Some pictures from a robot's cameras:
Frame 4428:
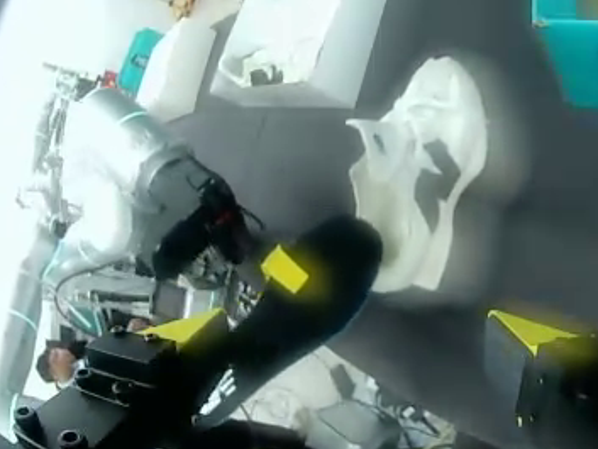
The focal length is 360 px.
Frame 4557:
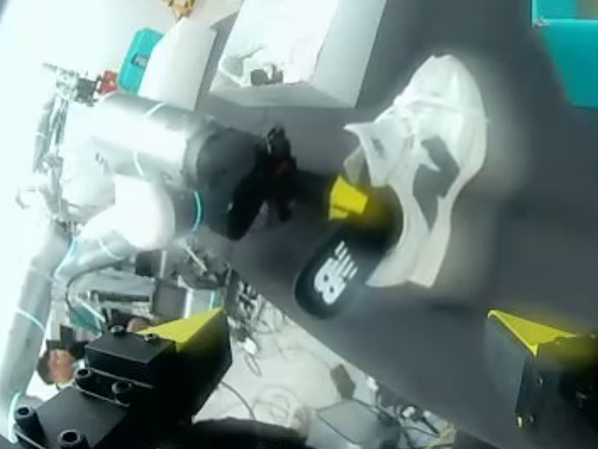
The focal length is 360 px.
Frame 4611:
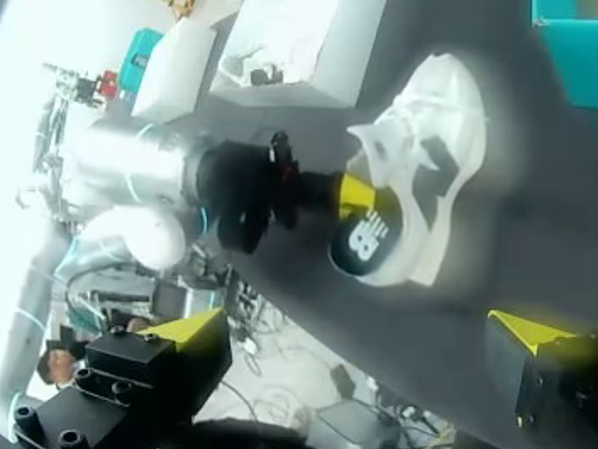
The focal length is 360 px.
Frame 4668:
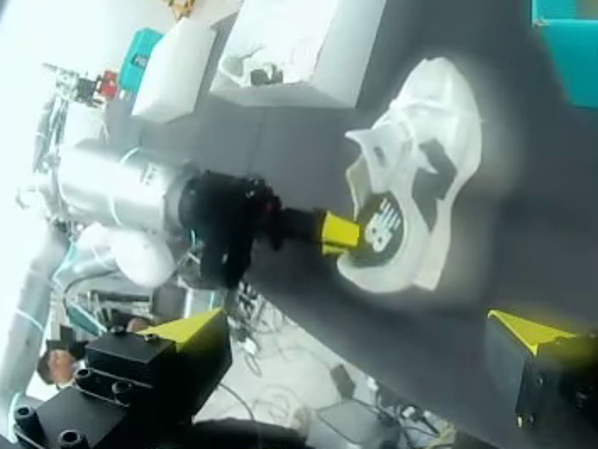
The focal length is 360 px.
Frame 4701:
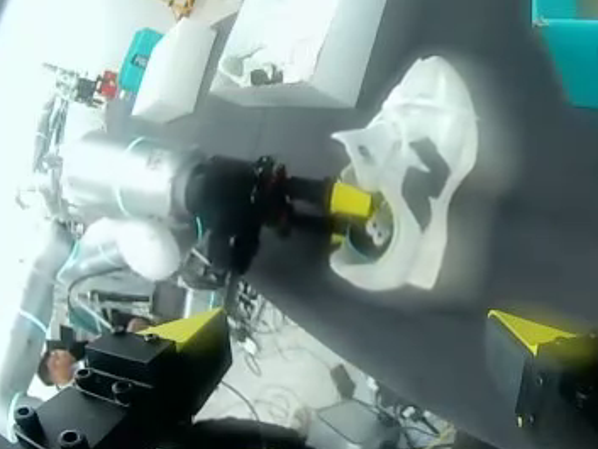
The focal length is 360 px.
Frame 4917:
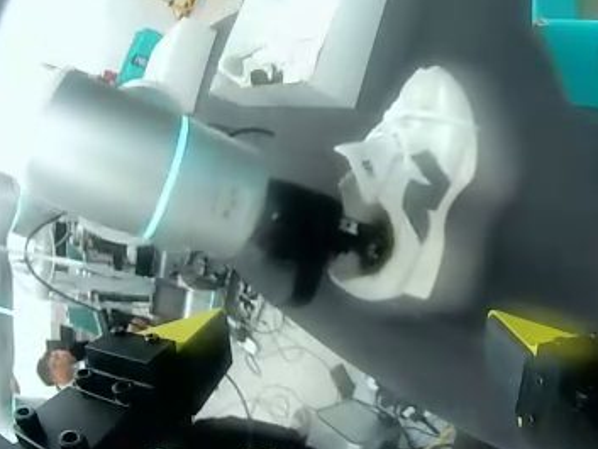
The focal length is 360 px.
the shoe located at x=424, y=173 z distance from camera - 1.2 feet
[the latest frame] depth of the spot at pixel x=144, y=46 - 5.0 feet
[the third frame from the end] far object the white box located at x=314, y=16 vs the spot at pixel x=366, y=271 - the white box located at x=314, y=16
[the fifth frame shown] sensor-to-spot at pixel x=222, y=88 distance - 2.5 feet
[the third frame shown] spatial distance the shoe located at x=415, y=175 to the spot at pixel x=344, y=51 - 0.9 feet
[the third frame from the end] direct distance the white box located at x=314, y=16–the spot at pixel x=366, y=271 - 1.8 feet
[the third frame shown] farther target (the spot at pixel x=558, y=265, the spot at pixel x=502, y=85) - the spot at pixel x=502, y=85
